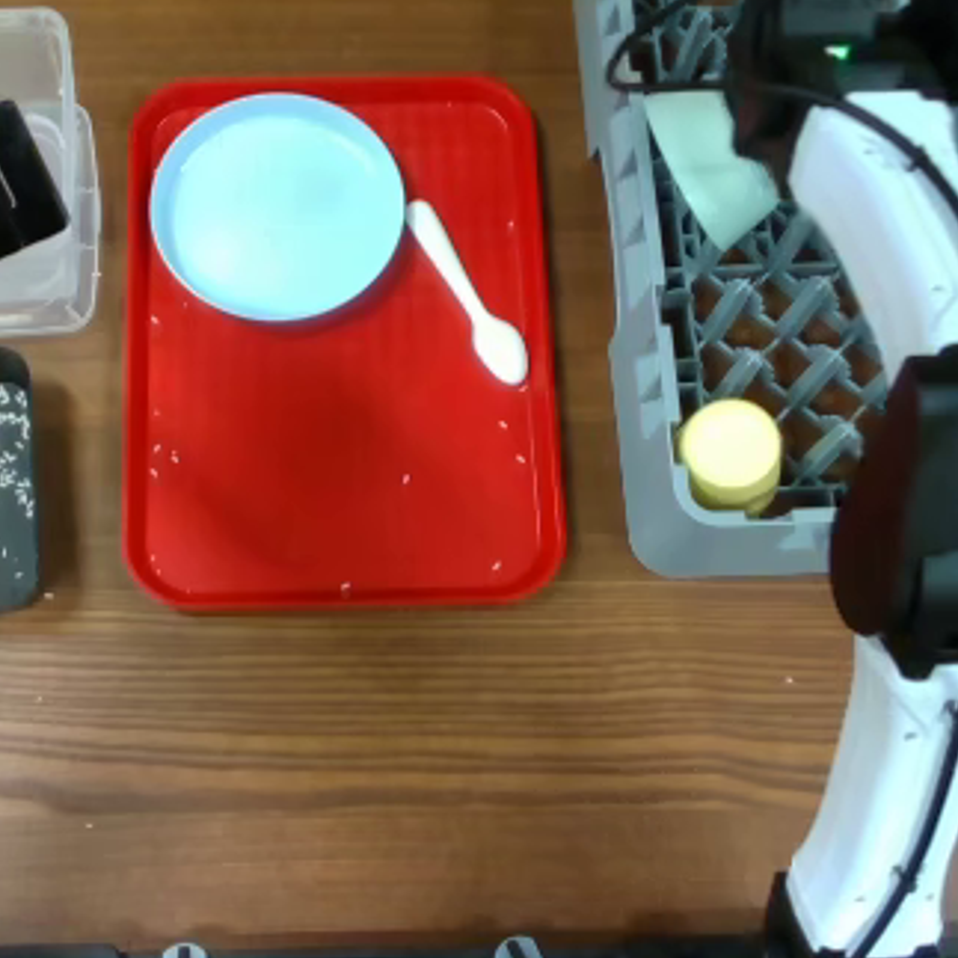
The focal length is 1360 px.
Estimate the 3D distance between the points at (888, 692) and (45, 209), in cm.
45.2
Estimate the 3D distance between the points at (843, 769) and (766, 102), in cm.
32.5
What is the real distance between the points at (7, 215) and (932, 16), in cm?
51.8
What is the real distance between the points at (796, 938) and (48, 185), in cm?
53.8
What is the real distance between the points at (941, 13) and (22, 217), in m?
0.51
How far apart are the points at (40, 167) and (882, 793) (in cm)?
49.5
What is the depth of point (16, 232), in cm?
65.7
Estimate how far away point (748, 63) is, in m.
0.70
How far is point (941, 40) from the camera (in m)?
0.75
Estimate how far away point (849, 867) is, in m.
0.65
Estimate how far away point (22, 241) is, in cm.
66.1
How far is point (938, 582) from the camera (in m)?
0.54
